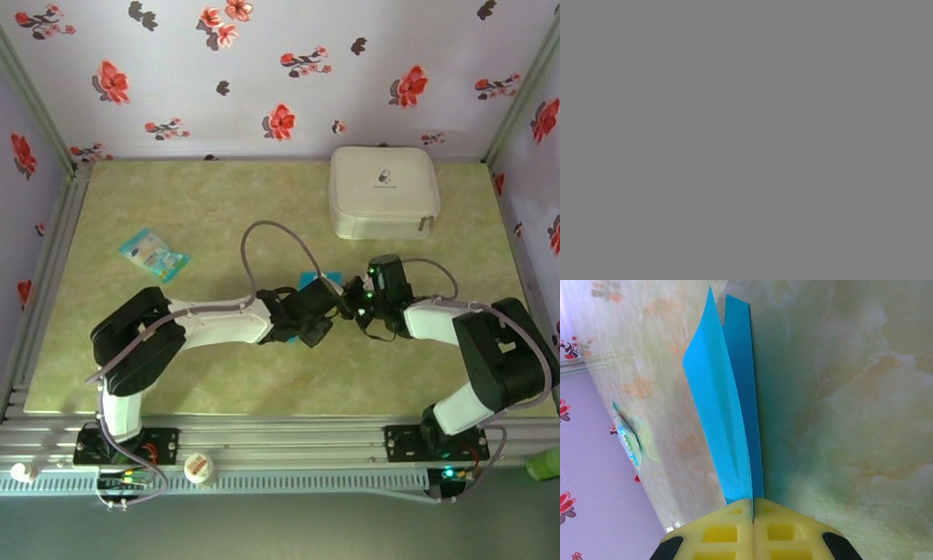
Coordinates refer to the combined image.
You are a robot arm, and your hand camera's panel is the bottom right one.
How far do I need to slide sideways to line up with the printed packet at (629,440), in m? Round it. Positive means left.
0.21
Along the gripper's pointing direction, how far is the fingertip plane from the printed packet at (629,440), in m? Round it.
0.27
